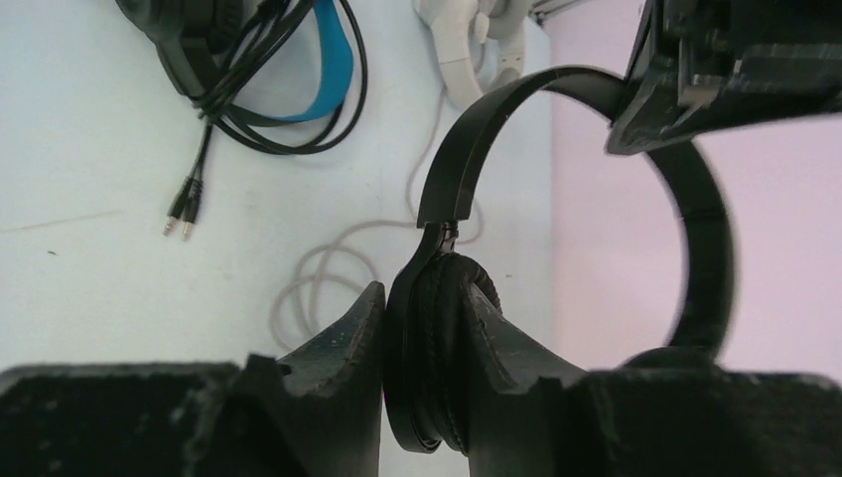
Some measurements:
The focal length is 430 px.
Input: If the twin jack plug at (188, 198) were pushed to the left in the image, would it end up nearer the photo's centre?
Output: no
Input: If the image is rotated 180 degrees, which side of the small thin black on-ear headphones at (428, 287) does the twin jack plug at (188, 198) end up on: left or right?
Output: right
